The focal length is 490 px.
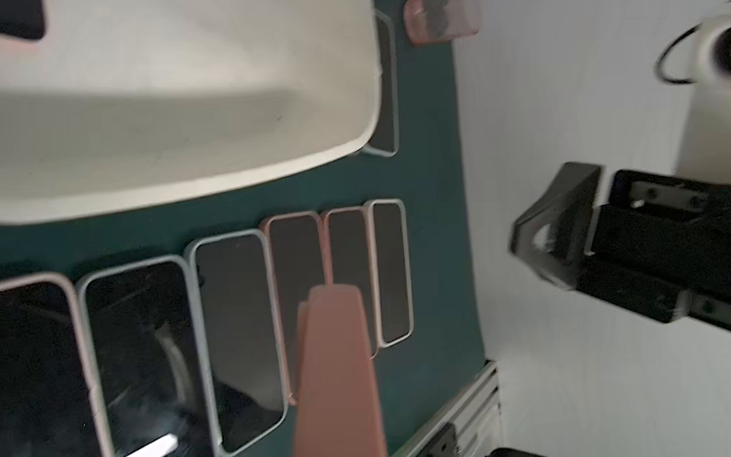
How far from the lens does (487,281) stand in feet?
2.721

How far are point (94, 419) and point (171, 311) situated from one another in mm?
74

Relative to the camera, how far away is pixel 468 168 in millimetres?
829

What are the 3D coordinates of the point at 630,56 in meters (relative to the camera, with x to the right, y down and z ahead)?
(0.364, -0.222, 0.708)

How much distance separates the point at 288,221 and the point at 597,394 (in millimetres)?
603

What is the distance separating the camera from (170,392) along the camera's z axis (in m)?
0.306

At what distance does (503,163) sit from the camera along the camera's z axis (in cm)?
80.2

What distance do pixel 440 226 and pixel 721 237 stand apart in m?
0.459

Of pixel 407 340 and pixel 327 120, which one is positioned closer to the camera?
pixel 327 120

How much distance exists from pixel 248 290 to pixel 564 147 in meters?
0.570

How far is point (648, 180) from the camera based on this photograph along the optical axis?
263 mm

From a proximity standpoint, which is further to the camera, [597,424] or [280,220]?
[597,424]

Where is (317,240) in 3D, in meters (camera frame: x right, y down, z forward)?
(-0.046, 0.011, 0.446)

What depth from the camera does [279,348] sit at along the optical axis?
0.392 m

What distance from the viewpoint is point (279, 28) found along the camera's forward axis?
0.426 m

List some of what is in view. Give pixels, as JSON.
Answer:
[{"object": "pink-cased phone", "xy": [339, 434]}]

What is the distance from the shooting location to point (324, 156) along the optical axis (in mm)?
343
